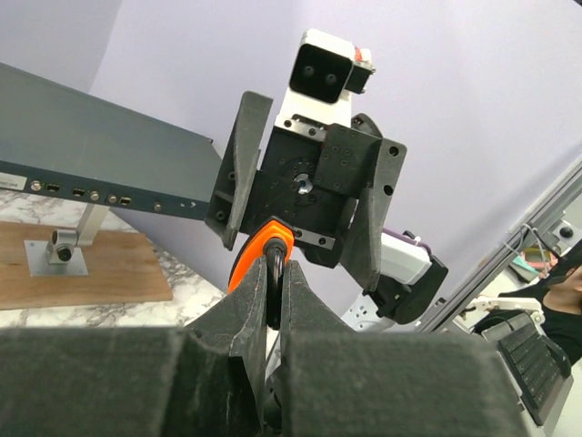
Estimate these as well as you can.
The range from the camera to the shackle @ (272, 273) is 127 mm.
Looking through the camera, the wooden board @ (123, 270) is about 791 mm away.
Of the two, pixel (203, 30) and pixel (0, 147), the one nearest the camera is pixel (0, 147).
The scene depth at pixel (363, 230) is 231 mm.
The distance from the camera to pixel (273, 69) is 795 mm.
Measured from the camera, pixel (344, 223) is 286 mm away.
In camera coordinates, pixel (102, 104) has a depth of 667 mm.
